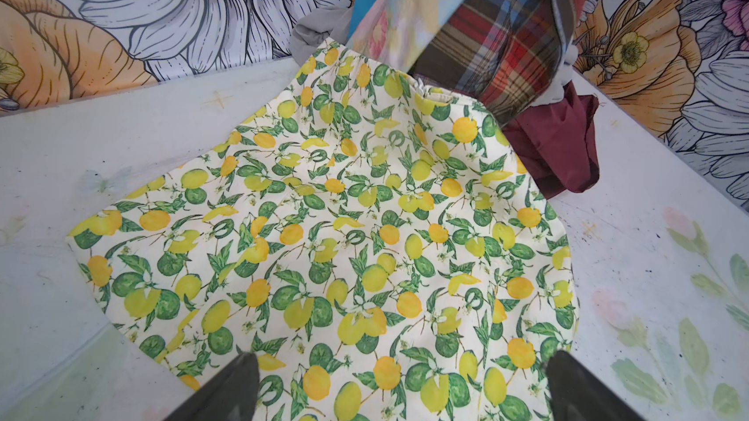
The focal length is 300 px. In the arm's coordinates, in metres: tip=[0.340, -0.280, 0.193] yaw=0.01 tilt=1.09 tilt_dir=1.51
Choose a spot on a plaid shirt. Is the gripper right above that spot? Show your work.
Plaid shirt: at (492, 55)
Where the gripper would land: (369, 407)
Error right in the picture ≈ 0.086 m
Error up in the picture ≈ 0.241 m
Picture right, in the arm's axes = (cos(yaw), sin(yaw)) = (cos(0.01), sin(0.01)) = (1.000, 0.010)
Picture up, in the arm's axes = (-sin(yaw), cos(yaw)) = (-0.010, 1.000)
Move = error right * picture right + error up * picture up = 0.086 * (1.000, 0.010) + 0.241 * (-0.010, 1.000) = (0.084, 0.242) m
Goal = tip + move = (0.340, -0.280) + (0.084, 0.242) = (0.424, -0.038) m
Length of the move = sqrt(0.084^2 + 0.242^2) = 0.256 m
Lined up (within 0.02 m)? 0.256 >= 0.02, so no
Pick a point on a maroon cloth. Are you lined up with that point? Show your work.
Maroon cloth: at (563, 164)
Where the gripper would land: (369, 407)
Error right in the picture ≈ 0.191 m
Error up in the picture ≈ 0.202 m
Picture right, in the arm's axes = (cos(yaw), sin(yaw)) = (cos(0.01), sin(0.01)) = (1.000, 0.010)
Picture up, in the arm's axes = (-sin(yaw), cos(yaw)) = (-0.010, 1.000)
Move = error right * picture right + error up * picture up = 0.191 * (1.000, 0.010) + 0.202 * (-0.010, 1.000) = (0.189, 0.204) m
Goal = tip + move = (0.340, -0.280) + (0.189, 0.204) = (0.529, -0.076) m
Length of the move = sqrt(0.189^2 + 0.204^2) = 0.278 m
Lined up (within 0.02 m)? 0.278 >= 0.02, so no
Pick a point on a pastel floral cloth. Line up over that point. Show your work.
Pastel floral cloth: at (354, 245)
Where the gripper would land: (369, 407)
Error right in the picture ≈ -0.023 m
Error up in the picture ≈ 0.119 m
Picture right, in the arm's axes = (cos(yaw), sin(yaw)) = (cos(0.01), sin(0.01)) = (1.000, 0.010)
Picture up, in the arm's axes = (-sin(yaw), cos(yaw)) = (-0.010, 1.000)
Move = error right * picture right + error up * picture up = -0.023 * (1.000, 0.010) + 0.119 * (-0.010, 1.000) = (-0.024, 0.119) m
Goal = tip + move = (0.340, -0.280) + (-0.024, 0.119) = (0.316, -0.161) m
Length of the move = sqrt((-0.024)^2 + 0.119^2) = 0.121 m
Lined up before the move (within 0.02 m)? 0.121 >= 0.02, so no
